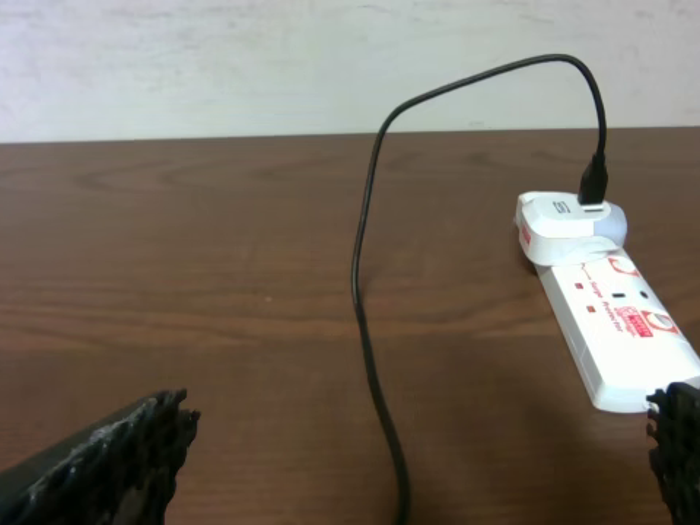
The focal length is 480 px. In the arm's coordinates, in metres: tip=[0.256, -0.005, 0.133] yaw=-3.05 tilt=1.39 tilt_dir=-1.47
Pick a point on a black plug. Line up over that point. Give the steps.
Black plug: pixel (594, 183)
Spot straight below the gripper: below the picture
Offset right in the picture ≈ 0.121 m
Offset up in the picture ≈ 0.234 m
Picture right, in the arm's axes = (cos(yaw), sin(yaw)) = (cos(-3.05), sin(-3.05)) = (-0.996, -0.091)
Picture up, in the arm's axes = (-sin(yaw), cos(yaw)) = (0.091, -0.996)
Move = offset right · picture right + offset up · picture up = 0.121 · (-0.996, -0.091) + 0.234 · (0.091, -0.996) = (-0.099, -0.244) m
New position = tip + move = (0.256, -0.005) + (-0.099, -0.244) = (0.157, -0.249) m
Distance to move = √((-0.099)² + (-0.244)²) = 0.263 m
Already lined up (within 0.02 m)? 0.263 ≥ 0.02, so no
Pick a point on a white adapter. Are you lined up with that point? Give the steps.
White adapter: pixel (633, 352)
Spot straight below the gripper: below the picture
Offset right in the picture ≈ 0.119 m
Offset up in the picture ≈ 0.127 m
Picture right, in the arm's axes = (cos(yaw), sin(yaw)) = (cos(-3.05), sin(-3.05)) = (-0.996, -0.091)
Picture up, in the arm's axes = (-sin(yaw), cos(yaw)) = (0.091, -0.996)
Move = offset right · picture right + offset up · picture up = 0.119 · (-0.996, -0.091) + 0.127 · (0.091, -0.996) = (-0.107, -0.137) m
New position = tip + move = (0.256, -0.005) + (-0.107, -0.137) = (0.149, -0.142) m
Distance to move = √((-0.107)² + (-0.137)²) = 0.174 m
Lined up (within 0.02 m)? 0.174 ≥ 0.02, so no
